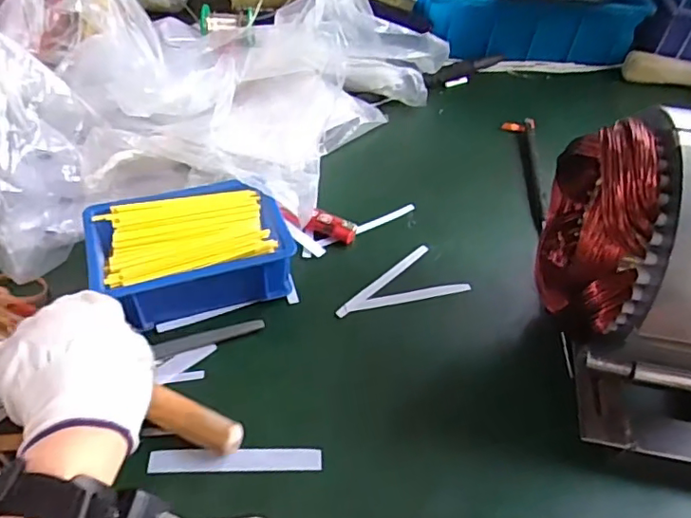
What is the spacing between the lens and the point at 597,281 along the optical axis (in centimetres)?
31.8

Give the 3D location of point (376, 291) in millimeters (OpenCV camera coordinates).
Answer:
(26, 27, 469)

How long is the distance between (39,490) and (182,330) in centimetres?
18.7

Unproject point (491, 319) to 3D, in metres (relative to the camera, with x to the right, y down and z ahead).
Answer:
(0.121, 0.050, 0.462)

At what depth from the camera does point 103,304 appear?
1.133ft

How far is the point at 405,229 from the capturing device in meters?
0.522

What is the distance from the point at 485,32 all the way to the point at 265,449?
590 mm

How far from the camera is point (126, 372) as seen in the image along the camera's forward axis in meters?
0.326

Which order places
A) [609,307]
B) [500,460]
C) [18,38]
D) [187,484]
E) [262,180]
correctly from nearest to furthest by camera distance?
1. [609,307]
2. [187,484]
3. [500,460]
4. [262,180]
5. [18,38]

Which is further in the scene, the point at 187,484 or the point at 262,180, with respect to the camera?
the point at 262,180

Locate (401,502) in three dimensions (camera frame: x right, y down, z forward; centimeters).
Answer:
(3.6, 15.9, 36.6)

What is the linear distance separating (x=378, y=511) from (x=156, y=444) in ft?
0.498

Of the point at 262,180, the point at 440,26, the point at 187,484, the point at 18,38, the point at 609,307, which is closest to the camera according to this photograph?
the point at 609,307

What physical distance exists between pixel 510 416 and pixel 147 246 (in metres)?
0.301

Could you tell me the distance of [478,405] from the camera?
0.424 meters

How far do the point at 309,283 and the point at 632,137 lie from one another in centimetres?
26.4

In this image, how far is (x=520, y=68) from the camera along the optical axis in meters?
0.763

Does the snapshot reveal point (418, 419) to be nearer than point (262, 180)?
Yes

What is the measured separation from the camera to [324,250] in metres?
0.495

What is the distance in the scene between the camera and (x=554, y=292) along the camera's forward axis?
0.378 metres

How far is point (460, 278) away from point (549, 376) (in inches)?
4.30

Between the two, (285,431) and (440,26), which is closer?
(285,431)

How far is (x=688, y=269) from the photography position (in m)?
0.408
